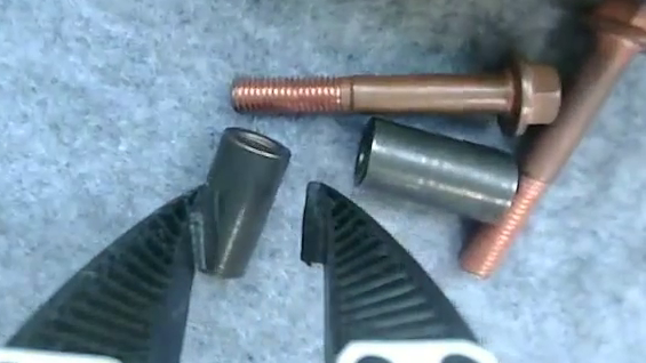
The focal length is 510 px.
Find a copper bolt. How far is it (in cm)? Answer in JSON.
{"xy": [396, 95], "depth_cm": 12.3}
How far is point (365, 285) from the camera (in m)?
0.092
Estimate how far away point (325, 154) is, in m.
0.139
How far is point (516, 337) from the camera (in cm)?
14.0
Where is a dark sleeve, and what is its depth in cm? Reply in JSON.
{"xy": [241, 199], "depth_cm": 11.7}
